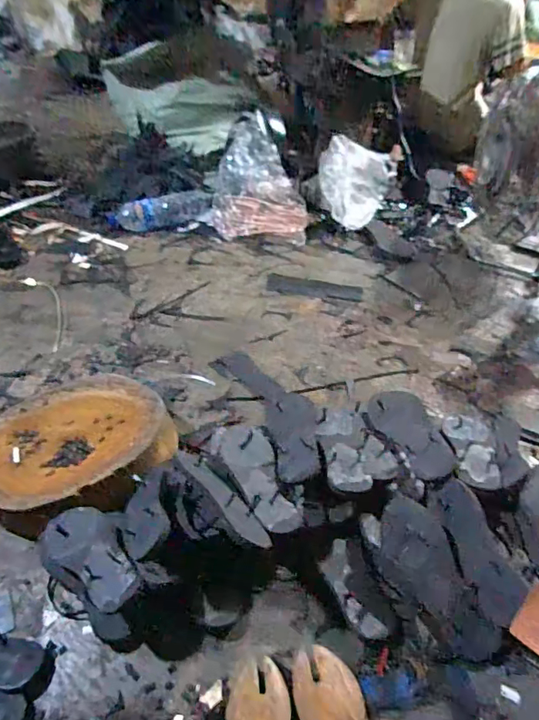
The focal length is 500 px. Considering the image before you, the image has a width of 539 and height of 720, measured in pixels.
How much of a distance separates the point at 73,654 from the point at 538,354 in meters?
1.127

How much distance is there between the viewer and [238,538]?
0.662 m

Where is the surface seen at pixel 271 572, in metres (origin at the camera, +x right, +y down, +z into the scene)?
(0.004, 0.331, 0.740)

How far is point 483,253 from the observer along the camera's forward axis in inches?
61.23

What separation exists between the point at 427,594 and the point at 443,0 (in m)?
2.063

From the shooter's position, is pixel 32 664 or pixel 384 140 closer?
pixel 32 664

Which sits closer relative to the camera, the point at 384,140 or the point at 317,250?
the point at 317,250

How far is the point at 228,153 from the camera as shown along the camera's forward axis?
5.520ft

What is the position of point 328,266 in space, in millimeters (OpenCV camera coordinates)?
(179, -262, 1540)

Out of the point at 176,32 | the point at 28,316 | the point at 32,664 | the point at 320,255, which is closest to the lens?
the point at 32,664

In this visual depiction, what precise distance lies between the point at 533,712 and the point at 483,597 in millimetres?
147

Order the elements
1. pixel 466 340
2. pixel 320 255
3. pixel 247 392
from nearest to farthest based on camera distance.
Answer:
pixel 247 392, pixel 466 340, pixel 320 255

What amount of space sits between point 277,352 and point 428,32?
5.109 feet

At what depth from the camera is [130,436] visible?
911 millimetres

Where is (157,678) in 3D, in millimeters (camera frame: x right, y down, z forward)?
(-156, 442, 646)

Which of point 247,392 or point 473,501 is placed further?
point 247,392

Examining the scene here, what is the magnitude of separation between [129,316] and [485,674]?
1157 millimetres

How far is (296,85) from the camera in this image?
2070mm

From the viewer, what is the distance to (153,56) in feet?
6.058

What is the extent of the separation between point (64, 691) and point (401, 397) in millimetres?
707

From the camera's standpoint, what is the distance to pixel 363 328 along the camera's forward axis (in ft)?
4.324

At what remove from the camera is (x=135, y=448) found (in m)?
0.885

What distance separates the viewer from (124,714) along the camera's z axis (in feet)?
2.005
